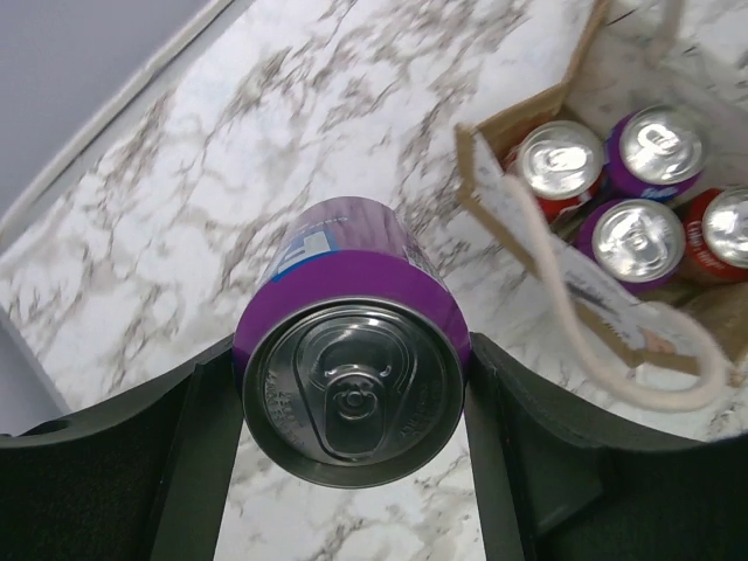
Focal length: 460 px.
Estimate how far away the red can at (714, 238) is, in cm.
30.0
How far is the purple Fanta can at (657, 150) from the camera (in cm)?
30.0
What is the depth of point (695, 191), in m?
0.325
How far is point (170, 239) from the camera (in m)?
0.486
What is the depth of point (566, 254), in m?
0.278
